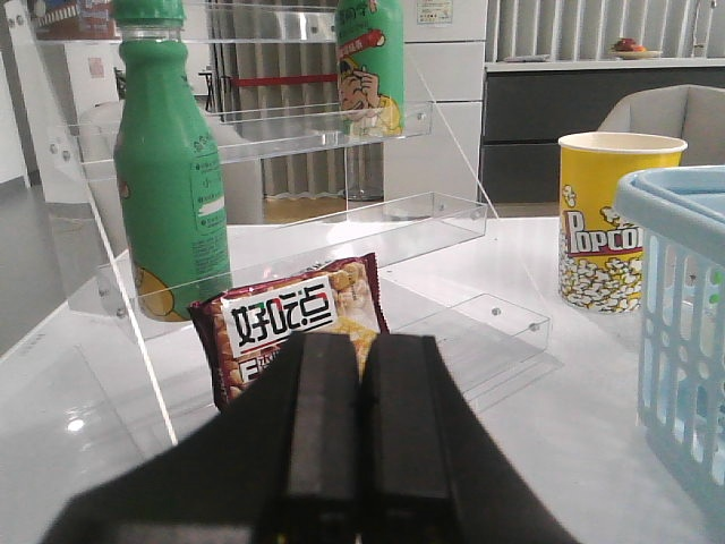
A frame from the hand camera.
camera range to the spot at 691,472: 349 millimetres
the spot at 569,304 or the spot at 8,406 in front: the spot at 8,406
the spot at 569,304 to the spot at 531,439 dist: 249 millimetres
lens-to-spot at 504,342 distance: 547 millimetres
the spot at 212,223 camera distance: 374 millimetres
